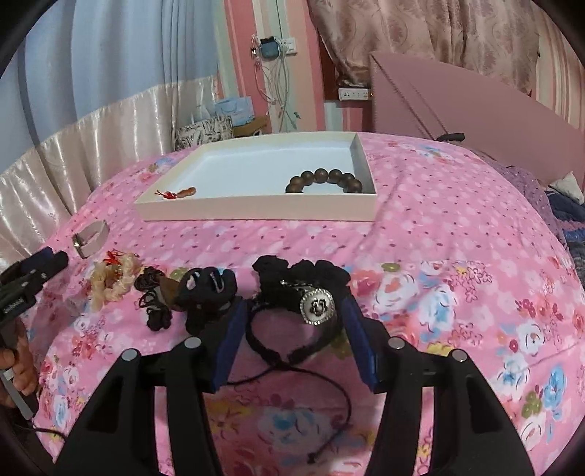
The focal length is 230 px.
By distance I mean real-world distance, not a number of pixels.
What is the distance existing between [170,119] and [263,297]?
82.0 centimetres

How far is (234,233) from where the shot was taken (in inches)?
9.54

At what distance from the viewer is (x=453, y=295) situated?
14.8 cm

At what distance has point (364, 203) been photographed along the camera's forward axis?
21.8cm

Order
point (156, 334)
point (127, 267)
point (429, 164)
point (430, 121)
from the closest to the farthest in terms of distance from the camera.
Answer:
point (156, 334), point (127, 267), point (429, 164), point (430, 121)

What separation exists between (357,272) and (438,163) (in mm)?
290

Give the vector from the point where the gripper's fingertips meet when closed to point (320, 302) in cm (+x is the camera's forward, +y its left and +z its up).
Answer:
(0.9, -1.6, -0.3)

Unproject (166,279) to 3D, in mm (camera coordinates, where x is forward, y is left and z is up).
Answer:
(179, 115, -35)

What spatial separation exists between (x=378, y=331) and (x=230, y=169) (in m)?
0.374

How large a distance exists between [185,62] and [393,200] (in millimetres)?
1026

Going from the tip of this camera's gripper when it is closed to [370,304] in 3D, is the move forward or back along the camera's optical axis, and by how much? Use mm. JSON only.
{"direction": "forward", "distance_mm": 28}

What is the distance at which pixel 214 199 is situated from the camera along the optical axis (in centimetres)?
24.5

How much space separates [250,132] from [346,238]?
89.0 cm

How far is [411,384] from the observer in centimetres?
5.2

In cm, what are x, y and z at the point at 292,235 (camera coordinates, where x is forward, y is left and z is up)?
(22.9, 0.1, 0.4)

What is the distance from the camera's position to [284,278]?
5.88 inches

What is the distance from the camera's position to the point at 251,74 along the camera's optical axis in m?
0.919

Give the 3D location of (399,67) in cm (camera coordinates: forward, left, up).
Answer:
(70.9, -47.8, 77.9)

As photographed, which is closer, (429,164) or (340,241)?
(340,241)

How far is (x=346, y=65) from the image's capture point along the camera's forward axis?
0.805m

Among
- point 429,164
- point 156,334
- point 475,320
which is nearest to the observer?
point 475,320

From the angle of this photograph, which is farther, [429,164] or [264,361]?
[429,164]

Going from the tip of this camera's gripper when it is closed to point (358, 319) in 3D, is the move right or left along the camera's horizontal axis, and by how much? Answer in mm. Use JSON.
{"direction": "right", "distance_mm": 27}

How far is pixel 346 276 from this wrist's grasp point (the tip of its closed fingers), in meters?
0.047

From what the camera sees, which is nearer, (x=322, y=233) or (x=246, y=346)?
(x=246, y=346)

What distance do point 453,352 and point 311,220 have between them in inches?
7.83

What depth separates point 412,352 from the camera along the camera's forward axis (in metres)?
0.067
